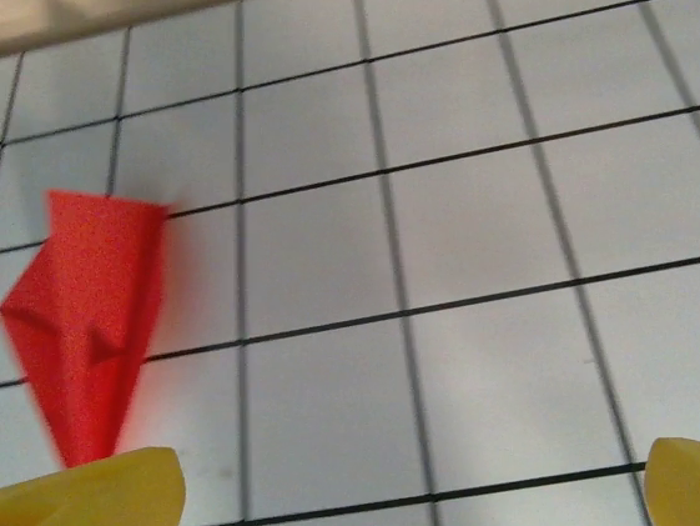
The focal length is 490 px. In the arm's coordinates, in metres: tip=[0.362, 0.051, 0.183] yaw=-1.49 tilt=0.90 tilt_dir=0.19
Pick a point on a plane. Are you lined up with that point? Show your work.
Plane: pixel (94, 320)
Going straight down, the gripper lands at: (457, 497)
Gap right in the picture ~ -0.202 m
Gap up in the picture ~ 0.098 m
Picture right, in the arm's axes = (cos(yaw), sin(yaw)) = (cos(-1.49), sin(-1.49)) = (0.081, -0.997)
Picture up, in the arm's axes = (-sin(yaw), cos(yaw)) = (0.997, 0.081)
Move = gap right * picture right + gap up * picture up = -0.202 * (0.081, -0.997) + 0.098 * (0.997, 0.081) = (0.081, 0.209) m
New position = tip + move = (0.362, 0.051) + (0.081, 0.209) = (0.443, 0.260) m
Length of the move = sqrt(0.081**2 + 0.209**2) = 0.224 m
Lined up (within 0.02 m)? 0.224 >= 0.02, so no
